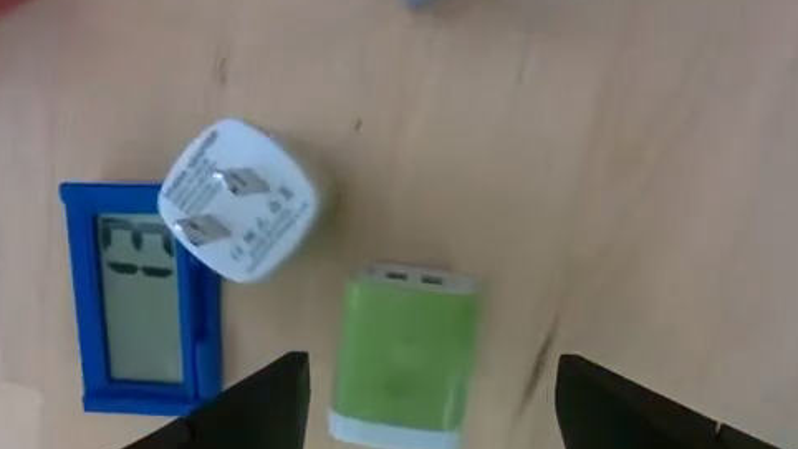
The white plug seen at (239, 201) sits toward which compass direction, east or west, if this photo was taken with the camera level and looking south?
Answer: East.
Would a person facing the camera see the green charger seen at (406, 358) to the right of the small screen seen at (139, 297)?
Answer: No.
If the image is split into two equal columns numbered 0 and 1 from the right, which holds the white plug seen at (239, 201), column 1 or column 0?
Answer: Column 1.
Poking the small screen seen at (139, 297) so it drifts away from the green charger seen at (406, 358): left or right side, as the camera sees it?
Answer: Right.
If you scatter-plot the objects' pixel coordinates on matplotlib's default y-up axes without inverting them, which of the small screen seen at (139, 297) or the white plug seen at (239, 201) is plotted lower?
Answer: The white plug.
